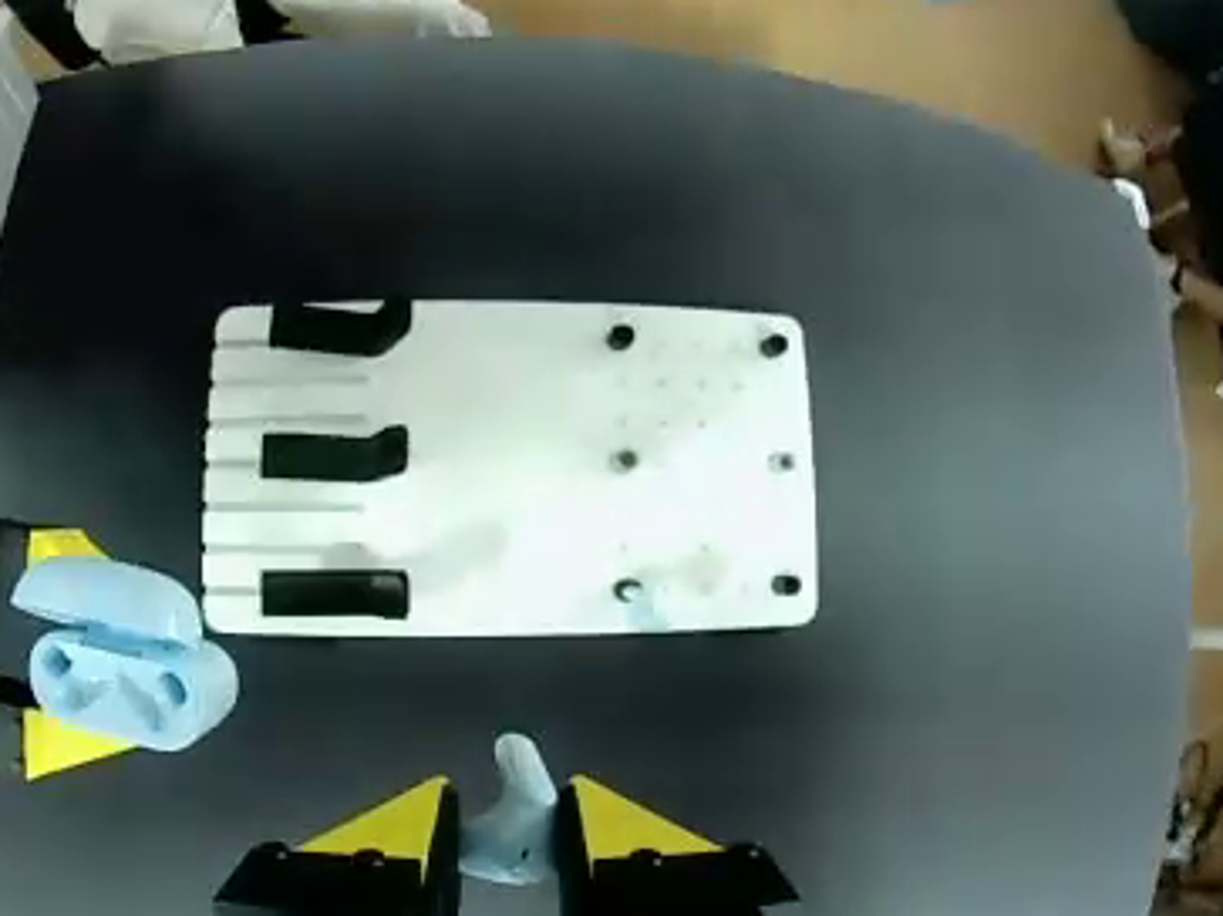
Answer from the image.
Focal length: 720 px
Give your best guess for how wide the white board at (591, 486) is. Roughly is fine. Approximately 156 millimeters.
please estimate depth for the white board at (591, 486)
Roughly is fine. The white board at (591, 486) sits about 331 millimeters away.
